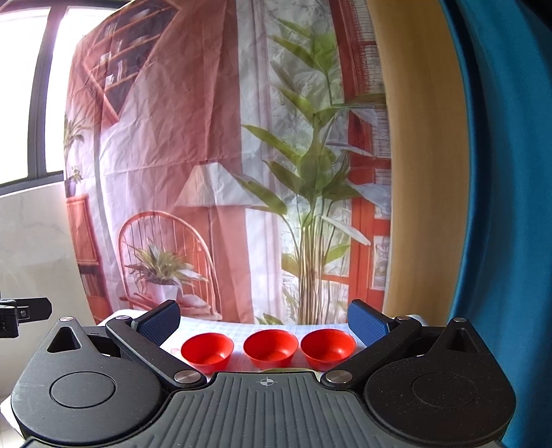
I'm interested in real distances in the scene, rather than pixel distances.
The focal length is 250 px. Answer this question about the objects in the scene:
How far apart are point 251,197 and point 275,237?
129mm

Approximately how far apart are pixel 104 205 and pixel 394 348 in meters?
1.050

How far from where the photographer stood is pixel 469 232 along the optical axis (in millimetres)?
566

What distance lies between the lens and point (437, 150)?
1.876ft

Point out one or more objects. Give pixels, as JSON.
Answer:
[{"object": "blue curtain", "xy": [500, 207]}]

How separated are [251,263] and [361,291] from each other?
0.334m

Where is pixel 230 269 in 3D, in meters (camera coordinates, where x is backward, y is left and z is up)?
(-0.796, 0.104, -0.087)

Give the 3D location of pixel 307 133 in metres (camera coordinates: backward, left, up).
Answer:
(-0.630, -0.114, 0.283)

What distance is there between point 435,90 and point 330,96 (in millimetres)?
327

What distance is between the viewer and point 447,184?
23.14 inches

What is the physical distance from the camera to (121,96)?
0.730 meters

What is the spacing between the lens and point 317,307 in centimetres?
75.4

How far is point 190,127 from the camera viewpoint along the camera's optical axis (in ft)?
2.303

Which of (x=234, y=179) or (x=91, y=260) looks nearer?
(x=234, y=179)

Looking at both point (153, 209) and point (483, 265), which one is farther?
point (153, 209)

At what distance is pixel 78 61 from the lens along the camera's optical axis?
0.737 meters

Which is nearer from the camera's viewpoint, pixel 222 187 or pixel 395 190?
pixel 395 190

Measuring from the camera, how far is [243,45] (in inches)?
23.53
